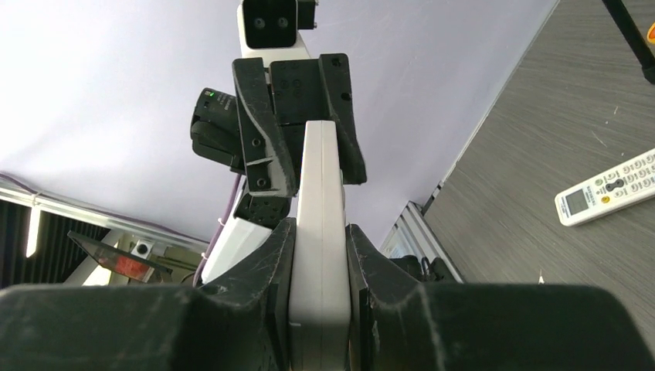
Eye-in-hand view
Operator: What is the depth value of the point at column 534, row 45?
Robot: 62.4 centimeters
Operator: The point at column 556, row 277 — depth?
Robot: 43.6 centimeters
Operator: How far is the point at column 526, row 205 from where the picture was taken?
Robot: 51.9 centimeters
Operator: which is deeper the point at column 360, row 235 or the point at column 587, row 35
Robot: the point at column 587, row 35
